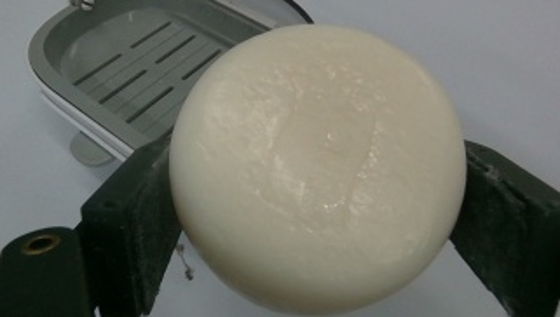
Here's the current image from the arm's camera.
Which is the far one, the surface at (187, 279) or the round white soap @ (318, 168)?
The more distant is the surface at (187, 279).
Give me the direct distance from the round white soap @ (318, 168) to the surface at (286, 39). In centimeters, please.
Roughly 2.7 centimeters in a straight line.
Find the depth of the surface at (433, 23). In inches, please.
I'd say 8.3 inches.
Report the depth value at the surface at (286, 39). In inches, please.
The depth is 2.9 inches.
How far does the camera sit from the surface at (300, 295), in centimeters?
Its depth is about 6.1 centimeters.
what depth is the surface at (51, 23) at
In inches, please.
Its depth is about 6.3 inches.
